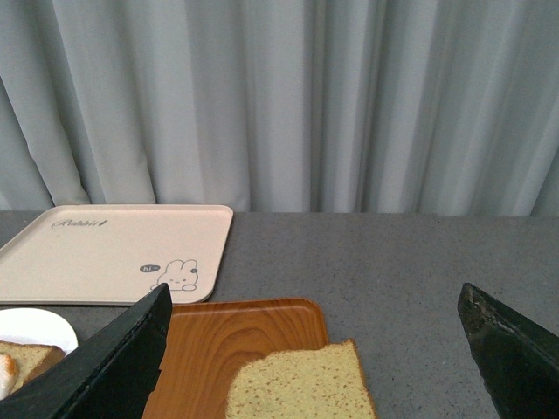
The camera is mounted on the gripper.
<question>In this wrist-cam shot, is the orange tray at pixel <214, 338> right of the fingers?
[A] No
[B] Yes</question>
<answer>[A] No</answer>
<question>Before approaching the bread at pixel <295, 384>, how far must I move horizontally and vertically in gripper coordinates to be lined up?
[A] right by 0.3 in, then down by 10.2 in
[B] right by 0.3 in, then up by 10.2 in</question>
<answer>[A] right by 0.3 in, then down by 10.2 in</answer>
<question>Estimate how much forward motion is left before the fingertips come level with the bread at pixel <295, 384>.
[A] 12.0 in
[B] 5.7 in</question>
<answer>[B] 5.7 in</answer>
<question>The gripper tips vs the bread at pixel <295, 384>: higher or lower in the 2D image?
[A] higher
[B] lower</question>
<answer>[A] higher</answer>
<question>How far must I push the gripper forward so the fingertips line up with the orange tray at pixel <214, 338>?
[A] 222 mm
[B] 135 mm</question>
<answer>[A] 222 mm</answer>
